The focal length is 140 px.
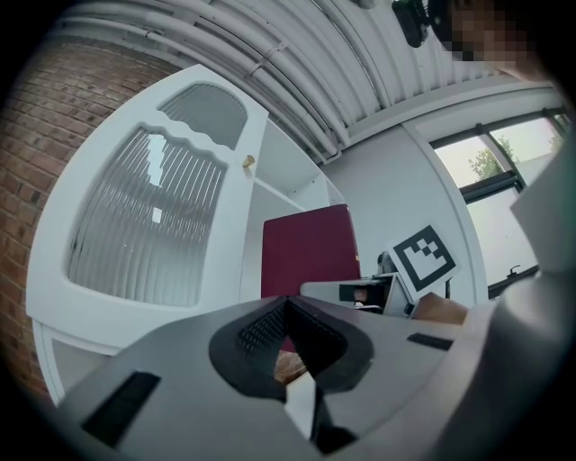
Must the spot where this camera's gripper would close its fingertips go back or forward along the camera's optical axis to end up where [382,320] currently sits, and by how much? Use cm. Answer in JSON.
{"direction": "back", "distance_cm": 5.2}

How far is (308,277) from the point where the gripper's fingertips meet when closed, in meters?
0.087

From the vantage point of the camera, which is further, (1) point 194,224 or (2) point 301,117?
(2) point 301,117

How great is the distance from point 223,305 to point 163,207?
16.1 centimetres

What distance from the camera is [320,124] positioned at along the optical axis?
47.49 inches

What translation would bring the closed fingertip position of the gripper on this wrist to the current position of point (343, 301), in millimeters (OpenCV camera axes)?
(55, 29, 30)

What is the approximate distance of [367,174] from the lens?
1126mm

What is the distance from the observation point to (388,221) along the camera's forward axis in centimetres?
92.8

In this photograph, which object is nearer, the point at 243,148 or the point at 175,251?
the point at 175,251

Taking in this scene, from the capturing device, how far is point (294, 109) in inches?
31.92

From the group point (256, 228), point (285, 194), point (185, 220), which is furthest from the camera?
point (285, 194)

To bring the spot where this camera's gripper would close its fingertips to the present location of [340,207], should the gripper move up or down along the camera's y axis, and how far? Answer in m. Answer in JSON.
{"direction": "up", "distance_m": 0.089}

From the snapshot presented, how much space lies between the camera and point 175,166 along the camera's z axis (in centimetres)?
16.4

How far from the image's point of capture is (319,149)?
4.096 feet

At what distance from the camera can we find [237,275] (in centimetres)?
19.6

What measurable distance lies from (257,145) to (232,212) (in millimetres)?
208

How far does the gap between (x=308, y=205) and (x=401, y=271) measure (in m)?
0.591

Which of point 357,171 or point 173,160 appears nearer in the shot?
point 173,160

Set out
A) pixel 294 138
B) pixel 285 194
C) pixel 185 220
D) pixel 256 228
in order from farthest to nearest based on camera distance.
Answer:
pixel 294 138, pixel 285 194, pixel 256 228, pixel 185 220

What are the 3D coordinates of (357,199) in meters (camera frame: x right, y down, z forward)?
(0.628, -0.278, 1.137)

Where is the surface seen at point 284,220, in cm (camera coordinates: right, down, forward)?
(-0.6, -1.8, 24.2)

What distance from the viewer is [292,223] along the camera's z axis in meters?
0.233

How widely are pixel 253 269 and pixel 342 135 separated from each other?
125.3 centimetres

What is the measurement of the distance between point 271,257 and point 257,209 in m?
0.217

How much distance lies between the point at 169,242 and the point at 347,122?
69.80 inches

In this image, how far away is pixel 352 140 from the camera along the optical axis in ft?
3.916

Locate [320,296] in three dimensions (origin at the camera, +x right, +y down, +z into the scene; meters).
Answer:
(0.041, 0.084, 0.158)
